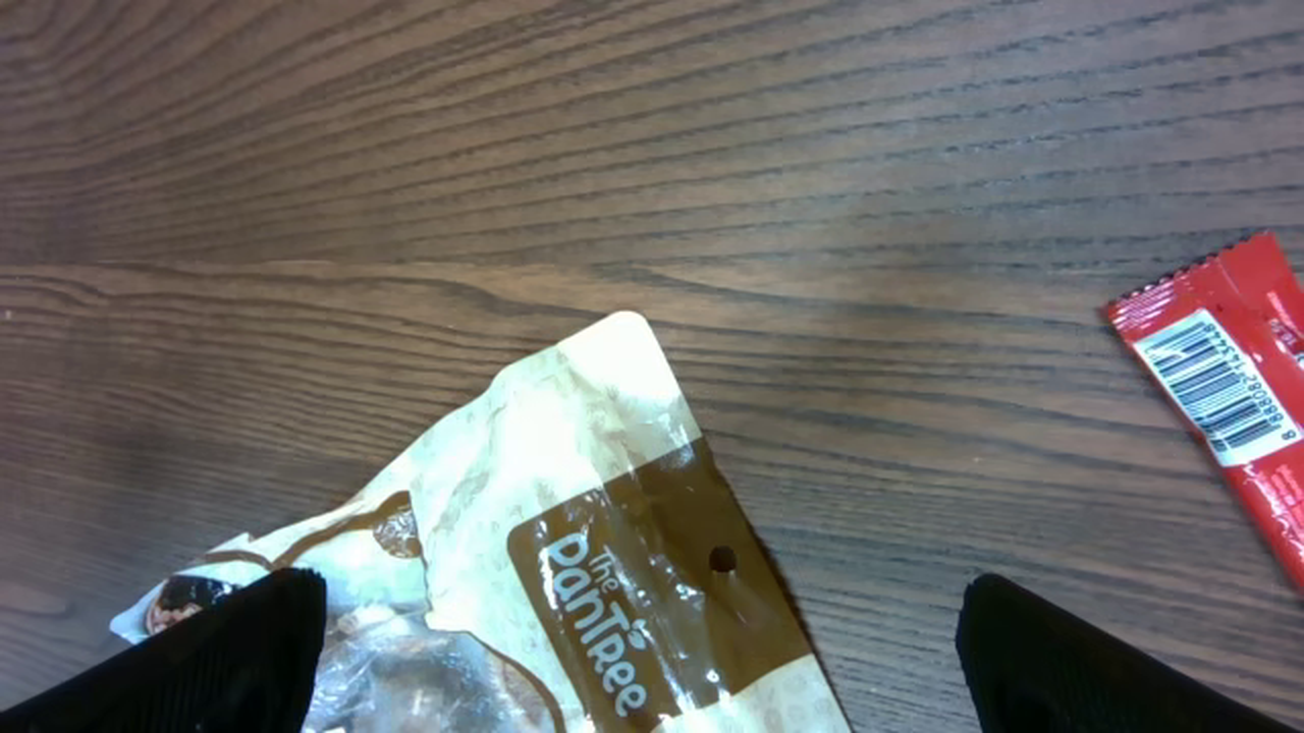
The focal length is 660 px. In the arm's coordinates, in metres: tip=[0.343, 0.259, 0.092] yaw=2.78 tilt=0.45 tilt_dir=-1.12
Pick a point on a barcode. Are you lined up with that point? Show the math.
Barcode: at (1211, 379)
Spot straight below the gripper: (763, 443)
Error right in the picture ~ 0.102 m
Error up in the picture ~ 0.025 m
Picture right, in the arm's axes = (cos(yaw), sin(yaw)) = (cos(2.78), sin(2.78)) = (-0.935, 0.354)
Picture up, in the arm's axes = (-sin(yaw), cos(yaw)) = (-0.354, -0.935)
Move = error right * picture right + error up * picture up = 0.102 * (-0.935, 0.354) + 0.025 * (-0.354, -0.935) = (-0.104, 0.013) m
Target = tip + move = (0.343, 0.259) + (-0.104, 0.013) = (0.239, 0.272) m
Length of the move = sqrt((-0.104)**2 + 0.013**2) = 0.105 m
Lined up (within 0.02 m)? 0.105 >= 0.02, so no
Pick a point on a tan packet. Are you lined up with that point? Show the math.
Tan packet: at (600, 571)
Spot straight below the gripper: (763, 443)
Error right in the picture ~ -0.041 m
Error up in the picture ~ -0.035 m
Picture right, in the arm's axes = (cos(yaw), sin(yaw)) = (cos(2.78), sin(2.78)) = (-0.935, 0.354)
Picture up, in the arm's axes = (-sin(yaw), cos(yaw)) = (-0.354, -0.935)
Move = error right * picture right + error up * picture up = -0.041 * (-0.935, 0.354) + (-0.035) * (-0.354, -0.935) = (0.051, 0.018) m
Target = tip + move = (0.343, 0.259) + (0.051, 0.018) = (0.394, 0.277) m
Length of the move = sqrt(0.051**2 + 0.018**2) = 0.054 m
Lined up (within 0.02 m)? 0.054 >= 0.02, so no
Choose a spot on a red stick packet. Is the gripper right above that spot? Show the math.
Red stick packet: at (1211, 322)
Spot straight below the gripper: (763, 443)
Error right in the picture ~ 0.101 m
Error up in the picture ~ 0.037 m
Picture right, in the arm's axes = (cos(yaw), sin(yaw)) = (cos(2.78), sin(2.78)) = (-0.935, 0.354)
Picture up, in the arm's axes = (-sin(yaw), cos(yaw)) = (-0.354, -0.935)
Move = error right * picture right + error up * picture up = 0.101 * (-0.935, 0.354) + 0.037 * (-0.354, -0.935) = (-0.108, 0.001) m
Target = tip + move = (0.343, 0.259) + (-0.108, 0.001) = (0.235, 0.260) m
Length of the move = sqrt((-0.108)**2 + 0.001**2) = 0.108 m
Lined up (within 0.02 m)? 0.108 >= 0.02, so no
